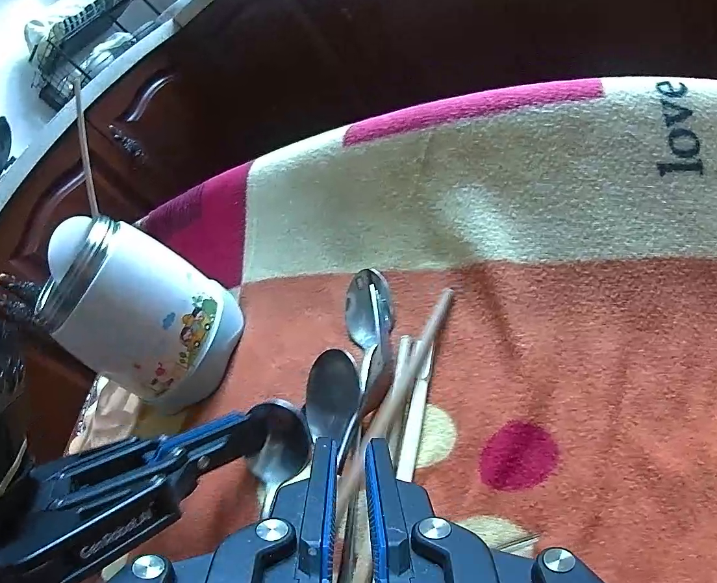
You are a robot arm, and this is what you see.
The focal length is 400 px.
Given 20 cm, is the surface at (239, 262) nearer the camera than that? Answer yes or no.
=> No
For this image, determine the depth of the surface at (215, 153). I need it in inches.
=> Around 39 in
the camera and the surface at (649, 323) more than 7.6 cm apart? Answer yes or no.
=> Yes
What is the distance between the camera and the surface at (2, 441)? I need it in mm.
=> Around 95 mm
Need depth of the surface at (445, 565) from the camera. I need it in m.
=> Around 0.06 m
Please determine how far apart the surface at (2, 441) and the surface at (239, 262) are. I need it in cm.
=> Around 23 cm
